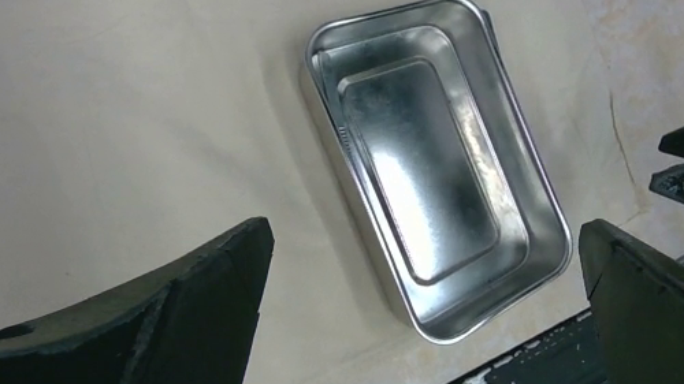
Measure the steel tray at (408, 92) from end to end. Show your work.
True size ~ 23.9 cm
Opposite edges: (379, 13), (494, 314)
Apparent size = sqrt((494 - 379)**2 + (314 - 13)**2) = 322 px
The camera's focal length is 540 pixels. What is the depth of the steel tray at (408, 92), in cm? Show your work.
Depth = focal length * true size / apparent size = 540 * 23.9 / 322 = 40.1 cm
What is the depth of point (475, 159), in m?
0.457
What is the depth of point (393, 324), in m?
0.397
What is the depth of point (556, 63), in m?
0.521
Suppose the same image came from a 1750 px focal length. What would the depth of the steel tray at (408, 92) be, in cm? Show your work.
Depth = focal length * true size / apparent size = 1750 * 23.9 / 322 = 129.9 cm
